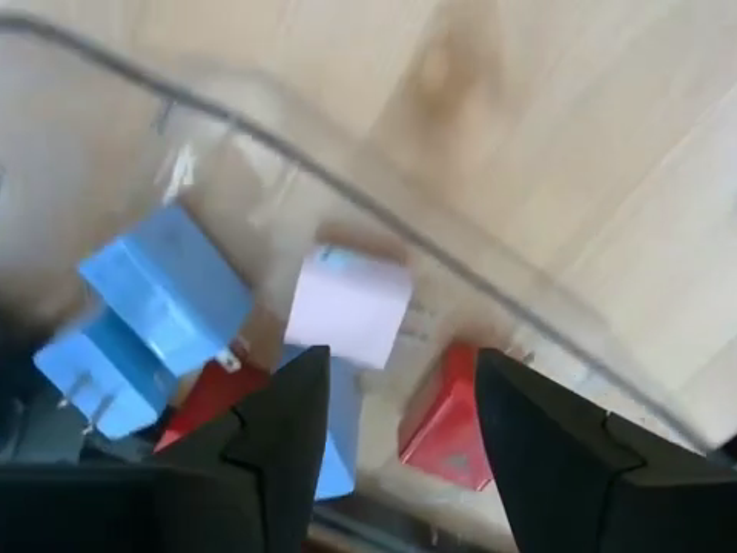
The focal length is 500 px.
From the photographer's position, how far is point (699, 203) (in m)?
0.200

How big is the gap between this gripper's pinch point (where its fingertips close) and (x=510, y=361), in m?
0.024

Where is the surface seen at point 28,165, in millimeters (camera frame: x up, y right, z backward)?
(47, -145, -206)

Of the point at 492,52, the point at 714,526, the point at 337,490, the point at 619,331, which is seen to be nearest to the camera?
the point at 714,526

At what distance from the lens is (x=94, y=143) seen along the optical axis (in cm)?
20.0

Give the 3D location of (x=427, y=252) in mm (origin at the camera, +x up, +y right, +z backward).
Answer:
(10, 25, -213)

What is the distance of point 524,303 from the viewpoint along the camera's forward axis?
22.1 cm

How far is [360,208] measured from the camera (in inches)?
8.08

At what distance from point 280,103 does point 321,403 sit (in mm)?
137

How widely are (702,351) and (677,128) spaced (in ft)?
0.348

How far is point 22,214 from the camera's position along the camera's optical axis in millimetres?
215

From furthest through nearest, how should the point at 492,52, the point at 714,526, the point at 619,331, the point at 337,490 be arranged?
the point at 619,331 → the point at 337,490 → the point at 492,52 → the point at 714,526

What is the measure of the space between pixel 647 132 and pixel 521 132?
4.7cm

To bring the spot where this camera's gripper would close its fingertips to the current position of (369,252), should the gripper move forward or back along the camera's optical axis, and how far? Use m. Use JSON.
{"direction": "forward", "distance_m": 0.104}

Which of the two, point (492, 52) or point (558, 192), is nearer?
point (492, 52)

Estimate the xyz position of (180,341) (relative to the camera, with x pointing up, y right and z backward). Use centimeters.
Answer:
(-2.4, -7.1, -18.4)

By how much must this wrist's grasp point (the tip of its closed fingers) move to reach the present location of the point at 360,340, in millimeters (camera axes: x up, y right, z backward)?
(-5, -10, -88)

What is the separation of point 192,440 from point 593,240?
0.189 meters

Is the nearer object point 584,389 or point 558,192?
point 558,192

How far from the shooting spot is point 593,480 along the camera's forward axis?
0.062 meters

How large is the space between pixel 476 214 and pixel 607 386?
11.0 cm

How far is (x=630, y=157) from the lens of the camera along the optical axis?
19.3 centimetres

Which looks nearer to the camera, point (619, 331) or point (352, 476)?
point (352, 476)

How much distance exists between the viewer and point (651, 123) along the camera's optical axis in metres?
0.187

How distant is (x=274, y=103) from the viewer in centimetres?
19.0

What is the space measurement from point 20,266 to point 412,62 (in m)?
0.199

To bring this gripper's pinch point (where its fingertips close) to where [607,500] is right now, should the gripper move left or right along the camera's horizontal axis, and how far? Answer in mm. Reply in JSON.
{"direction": "right", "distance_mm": 22}
